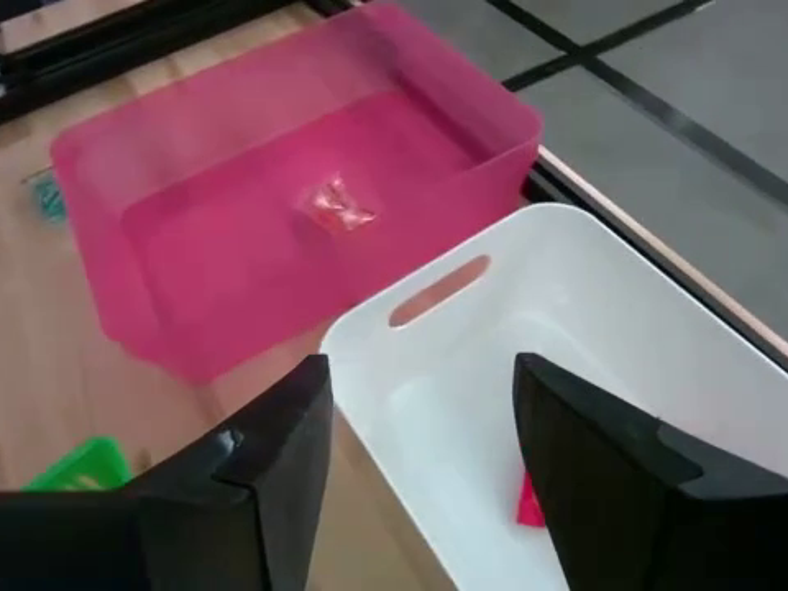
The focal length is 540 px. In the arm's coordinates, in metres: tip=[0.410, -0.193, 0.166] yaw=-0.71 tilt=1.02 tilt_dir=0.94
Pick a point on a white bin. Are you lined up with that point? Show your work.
White bin: pixel (568, 301)
Spot straight below the gripper: (453, 558)
Offset right in the picture ≈ 0.069 m
Offset up in the picture ≈ 0.117 m
Picture right, in the arm's axes = (cos(yaw), sin(yaw)) = (cos(-0.71), sin(-0.71)) = (0.758, -0.652)
Picture up, in the arm's axes = (-sin(yaw), cos(yaw)) = (0.652, 0.758)
Move = offset right * picture right + offset up * picture up = 0.069 * (0.758, -0.652) + 0.117 * (0.652, 0.758) = (0.129, 0.044) m
Target = tip + move = (0.410, -0.193) + (0.129, 0.044) = (0.539, -0.149) m
Distance to move = sqrt(0.129^2 + 0.044^2) = 0.136 m
Lined up (within 0.02 m)? 0.136 >= 0.02, so no
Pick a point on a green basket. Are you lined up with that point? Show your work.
Green basket: pixel (89, 468)
Spot straight below the gripper: (453, 558)
Offset right in the picture ≈ -0.153 m
Offset up in the picture ≈ 0.027 m
Picture right, in the arm's axes = (cos(yaw), sin(yaw)) = (cos(-0.71), sin(-0.71)) = (0.758, -0.652)
Picture up, in the arm's axes = (-sin(yaw), cos(yaw)) = (0.652, 0.758)
Move = offset right * picture right + offset up * picture up = -0.153 * (0.758, -0.652) + 0.027 * (0.652, 0.758) = (-0.098, 0.120) m
Target = tip + move = (0.410, -0.193) + (-0.098, 0.120) = (0.312, -0.073) m
Distance to move = sqrt((-0.098)^2 + 0.120^2) = 0.155 m
Lined up (within 0.02 m)? 0.155 >= 0.02, so no
